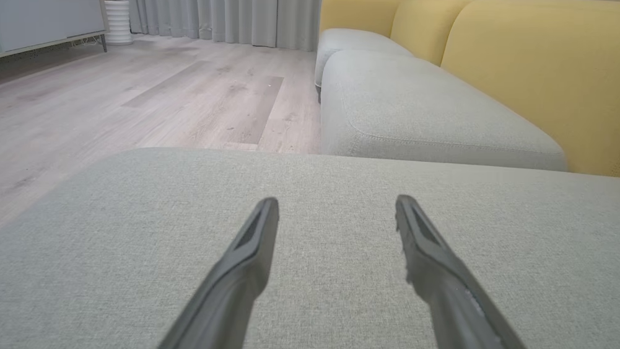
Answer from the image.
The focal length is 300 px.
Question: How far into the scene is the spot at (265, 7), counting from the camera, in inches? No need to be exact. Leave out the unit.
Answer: 137

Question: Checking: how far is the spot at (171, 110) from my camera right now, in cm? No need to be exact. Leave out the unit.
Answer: 160

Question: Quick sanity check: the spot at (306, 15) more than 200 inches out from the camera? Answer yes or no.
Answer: no

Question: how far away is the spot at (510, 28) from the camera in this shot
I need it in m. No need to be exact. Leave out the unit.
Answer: 1.00

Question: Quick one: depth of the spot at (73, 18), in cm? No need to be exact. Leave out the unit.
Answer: 223

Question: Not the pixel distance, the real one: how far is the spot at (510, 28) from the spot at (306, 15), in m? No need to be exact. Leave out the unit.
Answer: 2.93

